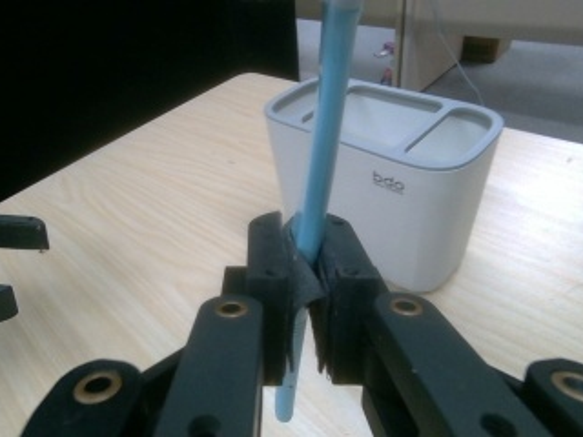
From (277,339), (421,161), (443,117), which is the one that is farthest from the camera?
(443,117)

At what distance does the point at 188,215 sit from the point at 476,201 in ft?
0.819

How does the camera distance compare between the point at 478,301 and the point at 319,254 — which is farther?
the point at 478,301

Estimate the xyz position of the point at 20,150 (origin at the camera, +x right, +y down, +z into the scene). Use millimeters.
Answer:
(-555, -140, 766)

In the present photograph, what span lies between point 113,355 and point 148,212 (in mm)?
161

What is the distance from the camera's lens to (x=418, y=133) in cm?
24.1

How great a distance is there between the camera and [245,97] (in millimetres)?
569

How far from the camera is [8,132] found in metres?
0.735

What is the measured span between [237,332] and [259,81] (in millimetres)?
593

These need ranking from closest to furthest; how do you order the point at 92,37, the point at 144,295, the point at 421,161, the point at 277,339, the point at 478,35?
the point at 277,339
the point at 421,161
the point at 144,295
the point at 92,37
the point at 478,35

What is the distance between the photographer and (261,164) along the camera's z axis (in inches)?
17.03

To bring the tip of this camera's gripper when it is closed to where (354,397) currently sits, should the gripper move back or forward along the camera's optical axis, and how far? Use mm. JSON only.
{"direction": "forward", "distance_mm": 123}

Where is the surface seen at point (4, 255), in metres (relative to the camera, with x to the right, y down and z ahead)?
(-0.282, 0.037, 0.365)

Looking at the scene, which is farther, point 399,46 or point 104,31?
point 399,46

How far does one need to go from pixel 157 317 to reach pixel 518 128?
1.697 meters

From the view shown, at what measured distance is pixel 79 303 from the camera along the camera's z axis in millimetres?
311

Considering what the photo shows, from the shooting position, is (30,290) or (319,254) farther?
(30,290)

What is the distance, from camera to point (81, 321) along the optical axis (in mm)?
297

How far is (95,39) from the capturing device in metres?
0.854

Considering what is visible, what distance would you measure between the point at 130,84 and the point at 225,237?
0.796m

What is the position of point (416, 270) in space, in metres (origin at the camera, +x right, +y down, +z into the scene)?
(0.081, 0.034, 0.267)

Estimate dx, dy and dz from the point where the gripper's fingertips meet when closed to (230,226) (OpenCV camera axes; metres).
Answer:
(-0.056, 0.001, 0.249)

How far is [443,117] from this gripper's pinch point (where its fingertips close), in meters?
0.183

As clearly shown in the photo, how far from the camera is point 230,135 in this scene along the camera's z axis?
19.28 inches

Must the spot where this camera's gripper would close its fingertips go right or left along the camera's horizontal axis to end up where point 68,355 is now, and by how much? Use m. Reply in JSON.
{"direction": "left", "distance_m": 0.162}

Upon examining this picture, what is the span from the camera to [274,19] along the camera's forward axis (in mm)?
1165

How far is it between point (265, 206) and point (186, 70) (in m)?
0.901
